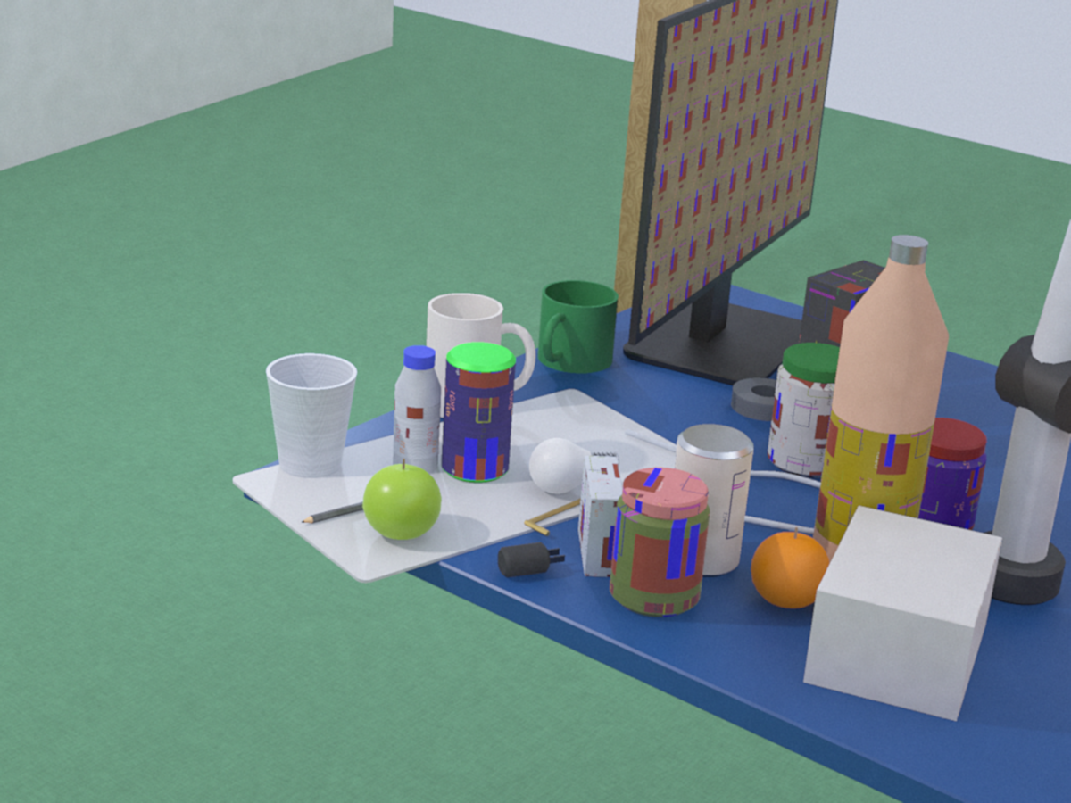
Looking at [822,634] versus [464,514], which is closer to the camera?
[822,634]

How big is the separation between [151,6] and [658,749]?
3.63 m

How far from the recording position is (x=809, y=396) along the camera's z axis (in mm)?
1721

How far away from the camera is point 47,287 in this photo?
432.4 centimetres

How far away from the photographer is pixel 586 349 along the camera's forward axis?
195.6 centimetres

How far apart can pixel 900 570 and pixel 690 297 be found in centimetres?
58.0

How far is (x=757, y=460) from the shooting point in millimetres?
1789

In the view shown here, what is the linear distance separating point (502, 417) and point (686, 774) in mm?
1160

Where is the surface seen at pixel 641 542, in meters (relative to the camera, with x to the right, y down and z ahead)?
(0.087, 0.116, 1.466)

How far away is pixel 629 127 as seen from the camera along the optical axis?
4180 mm

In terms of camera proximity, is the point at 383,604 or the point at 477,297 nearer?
the point at 477,297

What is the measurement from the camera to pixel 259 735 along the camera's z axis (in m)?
2.69

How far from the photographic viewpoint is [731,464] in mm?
1517

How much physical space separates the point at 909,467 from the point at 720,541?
17.3cm

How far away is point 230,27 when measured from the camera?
19.538ft

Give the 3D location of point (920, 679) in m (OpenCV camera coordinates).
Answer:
(0.299, 0.216, 1.378)

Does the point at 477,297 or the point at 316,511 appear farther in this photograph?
the point at 477,297
